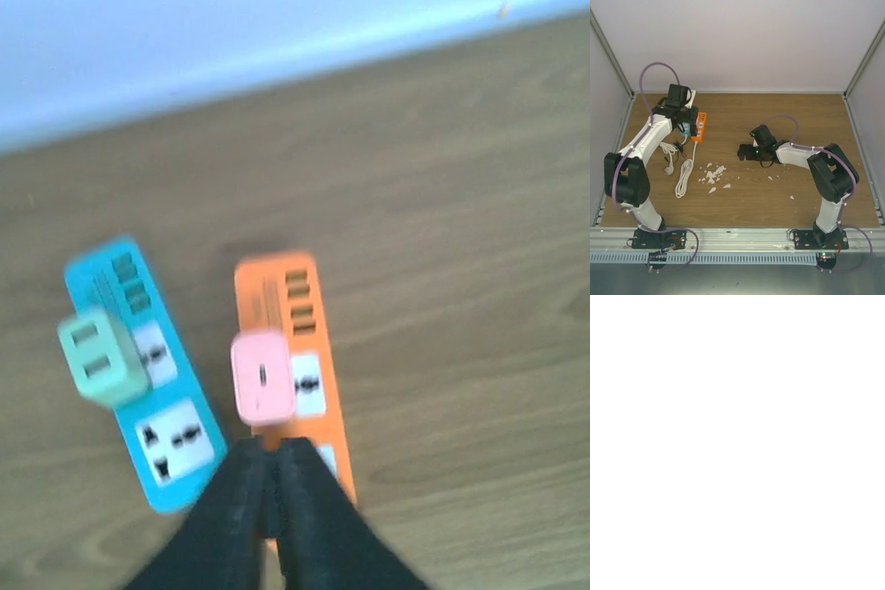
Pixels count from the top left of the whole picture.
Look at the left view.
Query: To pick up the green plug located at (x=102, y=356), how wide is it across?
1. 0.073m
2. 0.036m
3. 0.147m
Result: 2
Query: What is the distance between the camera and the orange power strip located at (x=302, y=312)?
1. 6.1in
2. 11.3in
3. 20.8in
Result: 2
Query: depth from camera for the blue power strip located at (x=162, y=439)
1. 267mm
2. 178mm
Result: 1
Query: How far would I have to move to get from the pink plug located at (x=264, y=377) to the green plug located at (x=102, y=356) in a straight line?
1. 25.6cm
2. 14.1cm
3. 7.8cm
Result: 3
